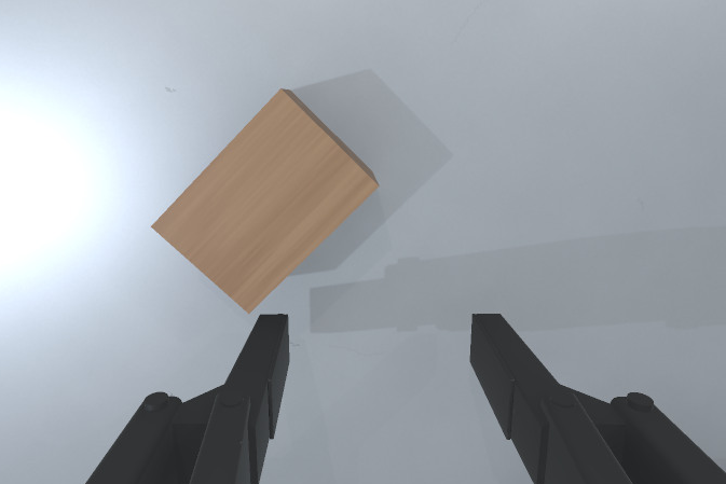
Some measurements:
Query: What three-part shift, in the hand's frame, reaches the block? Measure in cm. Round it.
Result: About 3 centimetres to the left, 4 centimetres up and 1 centimetre back.
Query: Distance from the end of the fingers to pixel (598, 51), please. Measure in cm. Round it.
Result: Pixel (598, 51) is 10 centimetres away.
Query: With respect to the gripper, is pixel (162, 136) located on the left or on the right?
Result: Pretty sure it's left.
